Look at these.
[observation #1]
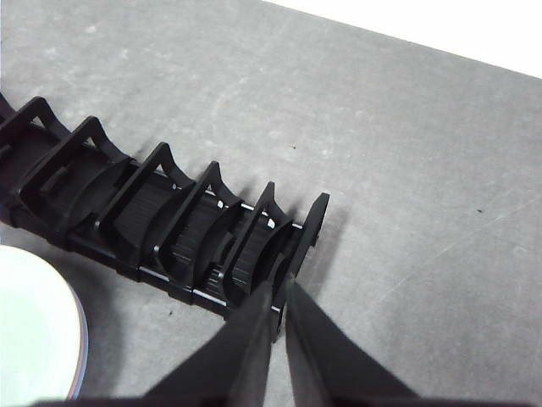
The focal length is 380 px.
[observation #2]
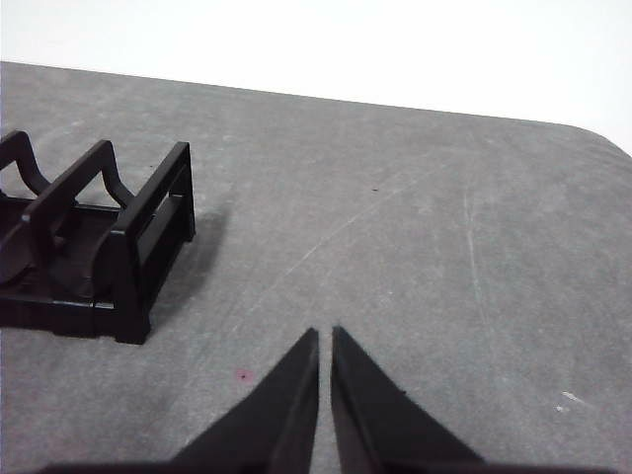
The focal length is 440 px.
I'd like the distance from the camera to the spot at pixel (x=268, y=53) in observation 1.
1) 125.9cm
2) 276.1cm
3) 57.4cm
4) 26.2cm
3
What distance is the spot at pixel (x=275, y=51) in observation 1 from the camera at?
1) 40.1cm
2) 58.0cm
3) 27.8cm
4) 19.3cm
2
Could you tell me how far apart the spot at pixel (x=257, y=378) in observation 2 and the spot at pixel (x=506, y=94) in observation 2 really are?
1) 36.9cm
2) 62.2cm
2
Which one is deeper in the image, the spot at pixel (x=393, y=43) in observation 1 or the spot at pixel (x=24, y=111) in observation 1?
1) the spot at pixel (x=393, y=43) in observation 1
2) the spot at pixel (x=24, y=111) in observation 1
1
